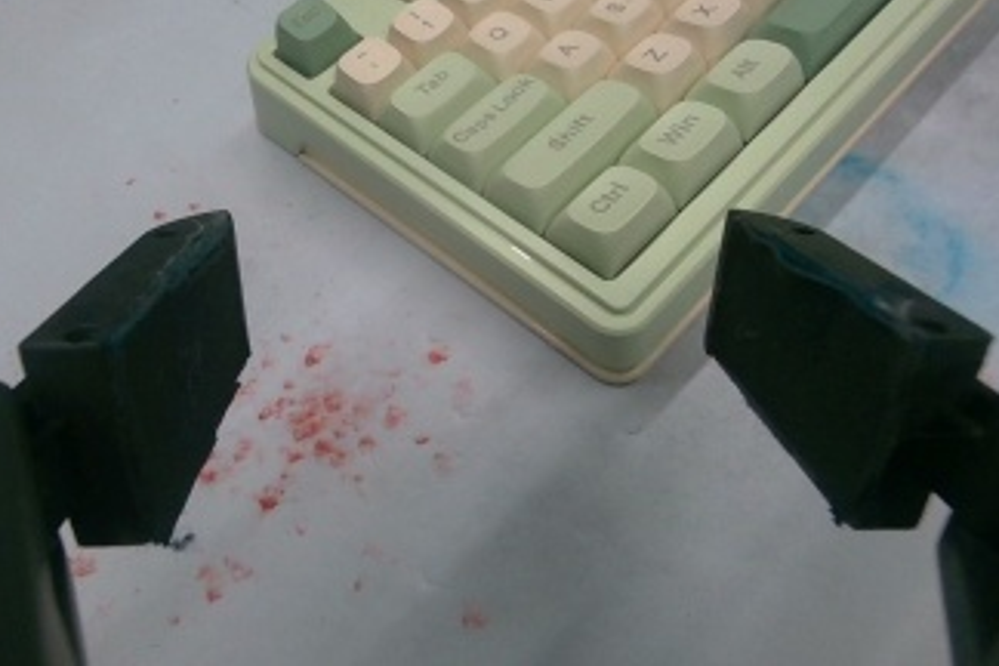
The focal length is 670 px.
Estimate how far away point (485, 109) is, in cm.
15.8
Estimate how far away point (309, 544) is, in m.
0.142
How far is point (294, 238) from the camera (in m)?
0.192
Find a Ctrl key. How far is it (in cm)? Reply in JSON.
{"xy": [621, 211], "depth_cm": 13.5}
